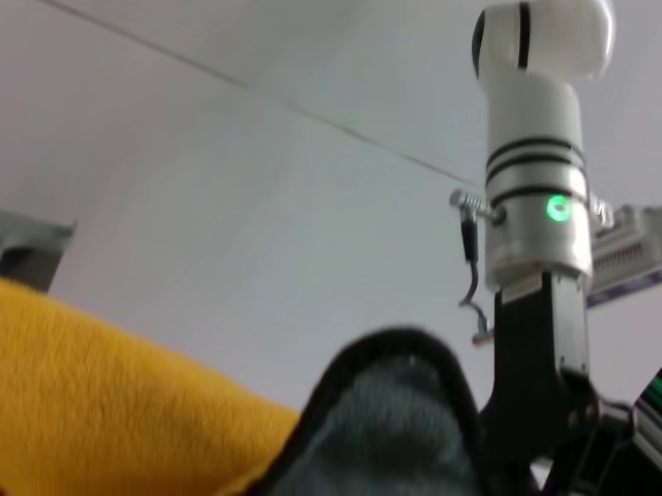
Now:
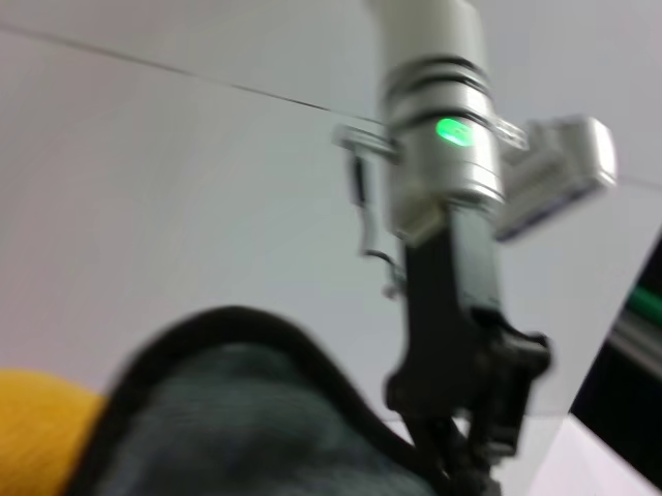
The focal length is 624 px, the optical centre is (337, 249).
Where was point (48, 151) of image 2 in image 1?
[156, 135]
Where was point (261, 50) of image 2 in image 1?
[366, 88]
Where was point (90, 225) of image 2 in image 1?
[174, 209]
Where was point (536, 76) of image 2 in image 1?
[611, 168]
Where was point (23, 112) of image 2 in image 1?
[145, 95]
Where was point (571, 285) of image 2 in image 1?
[598, 373]
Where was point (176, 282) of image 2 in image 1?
[234, 278]
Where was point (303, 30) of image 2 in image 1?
[408, 79]
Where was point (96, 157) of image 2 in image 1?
[196, 150]
